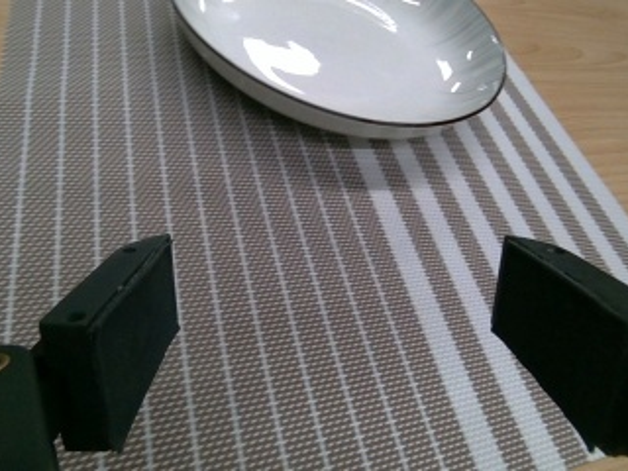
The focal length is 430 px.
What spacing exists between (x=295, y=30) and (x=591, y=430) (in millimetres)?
238

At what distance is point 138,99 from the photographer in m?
0.188

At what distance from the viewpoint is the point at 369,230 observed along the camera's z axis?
0.184 meters

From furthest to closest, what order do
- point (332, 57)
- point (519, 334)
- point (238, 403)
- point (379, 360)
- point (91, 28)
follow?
point (332, 57) > point (91, 28) > point (379, 360) > point (238, 403) > point (519, 334)

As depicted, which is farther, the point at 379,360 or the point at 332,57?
the point at 332,57

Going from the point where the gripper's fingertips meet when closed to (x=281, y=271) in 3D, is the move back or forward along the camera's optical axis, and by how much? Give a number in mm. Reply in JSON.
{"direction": "forward", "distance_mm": 48}

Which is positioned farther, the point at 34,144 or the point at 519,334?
the point at 34,144

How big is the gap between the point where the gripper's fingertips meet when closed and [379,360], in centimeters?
5.7

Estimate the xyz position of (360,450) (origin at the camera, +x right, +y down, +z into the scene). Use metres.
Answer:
(0.015, 0.068, 0.135)

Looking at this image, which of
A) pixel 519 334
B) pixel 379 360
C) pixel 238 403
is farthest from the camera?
pixel 379 360

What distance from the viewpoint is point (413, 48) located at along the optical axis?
0.263 m

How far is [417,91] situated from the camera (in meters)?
0.243

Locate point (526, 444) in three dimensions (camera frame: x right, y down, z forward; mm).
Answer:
(75, 74, 152)

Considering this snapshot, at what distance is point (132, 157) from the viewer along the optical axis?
0.170 m

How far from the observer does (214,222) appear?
165mm

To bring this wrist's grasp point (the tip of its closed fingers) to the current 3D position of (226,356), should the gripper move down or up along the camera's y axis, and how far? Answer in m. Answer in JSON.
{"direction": "down", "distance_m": 0.032}

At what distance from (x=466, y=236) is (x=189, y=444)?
14.3 cm

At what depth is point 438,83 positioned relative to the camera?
0.244m

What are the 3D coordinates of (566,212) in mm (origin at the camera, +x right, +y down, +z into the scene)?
(131, -12, 225)

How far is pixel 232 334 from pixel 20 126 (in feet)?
0.391

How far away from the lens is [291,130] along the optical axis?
203 mm

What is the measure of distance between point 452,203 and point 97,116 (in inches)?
6.48

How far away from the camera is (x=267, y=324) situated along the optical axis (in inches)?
5.86

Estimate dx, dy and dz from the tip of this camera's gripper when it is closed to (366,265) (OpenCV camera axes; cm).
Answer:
(1.5, 0.5, 6.0)

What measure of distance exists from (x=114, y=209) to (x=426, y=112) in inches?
6.36

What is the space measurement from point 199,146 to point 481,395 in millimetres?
150

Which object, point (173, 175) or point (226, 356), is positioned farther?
point (173, 175)
